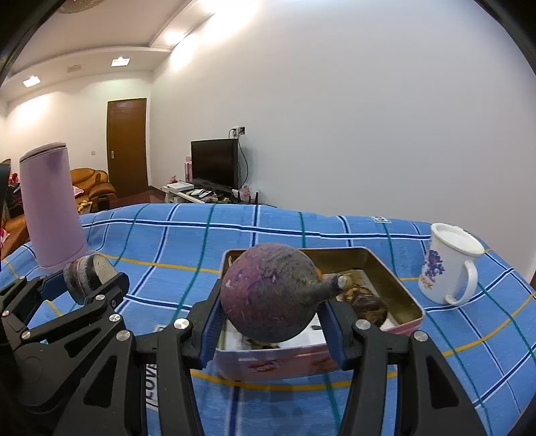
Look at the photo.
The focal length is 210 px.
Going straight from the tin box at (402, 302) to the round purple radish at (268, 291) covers 19.1 centimeters.
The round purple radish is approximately 4.8 centimeters in width.
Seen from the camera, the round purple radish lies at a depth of 8.2 centimeters.
